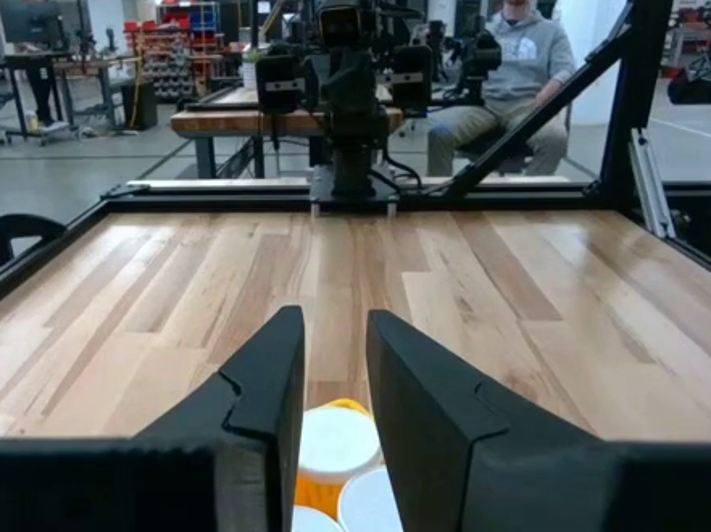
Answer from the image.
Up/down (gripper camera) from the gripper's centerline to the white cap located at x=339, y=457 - down
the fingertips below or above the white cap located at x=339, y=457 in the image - above
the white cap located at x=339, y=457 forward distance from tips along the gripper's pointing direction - 3.6 inches
